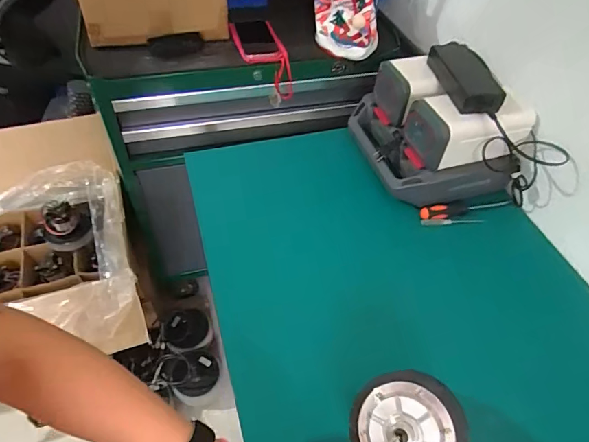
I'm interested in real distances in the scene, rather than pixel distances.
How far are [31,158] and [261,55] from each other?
75.7 cm

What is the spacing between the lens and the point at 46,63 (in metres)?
1.254

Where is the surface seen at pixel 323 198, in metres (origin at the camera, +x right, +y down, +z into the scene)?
(0.075, -0.057, 1.061)

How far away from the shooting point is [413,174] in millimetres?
764

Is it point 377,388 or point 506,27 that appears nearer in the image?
point 377,388

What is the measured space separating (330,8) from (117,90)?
46.9 cm

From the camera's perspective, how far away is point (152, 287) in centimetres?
118.3

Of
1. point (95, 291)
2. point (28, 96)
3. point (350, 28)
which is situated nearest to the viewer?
point (350, 28)

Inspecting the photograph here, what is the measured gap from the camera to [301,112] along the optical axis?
0.975 m

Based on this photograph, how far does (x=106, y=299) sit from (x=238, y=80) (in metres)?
0.630

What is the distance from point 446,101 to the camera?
2.412 feet

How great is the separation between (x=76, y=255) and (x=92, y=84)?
1.783ft

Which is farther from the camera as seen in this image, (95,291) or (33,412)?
(95,291)

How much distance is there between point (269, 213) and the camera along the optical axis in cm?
107.9

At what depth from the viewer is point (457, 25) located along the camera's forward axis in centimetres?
93.4

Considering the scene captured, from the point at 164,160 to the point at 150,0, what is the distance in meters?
0.323

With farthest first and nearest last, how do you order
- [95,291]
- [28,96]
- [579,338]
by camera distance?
[28,96] > [95,291] > [579,338]

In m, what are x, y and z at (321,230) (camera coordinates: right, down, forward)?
(0.073, 0.027, 1.115)

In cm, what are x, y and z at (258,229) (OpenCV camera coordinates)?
(-9.5, 2.3, 109.9)

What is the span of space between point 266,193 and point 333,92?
292 mm

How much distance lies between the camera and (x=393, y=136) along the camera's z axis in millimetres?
836

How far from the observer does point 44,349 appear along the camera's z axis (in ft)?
0.954

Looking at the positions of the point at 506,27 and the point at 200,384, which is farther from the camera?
the point at 200,384
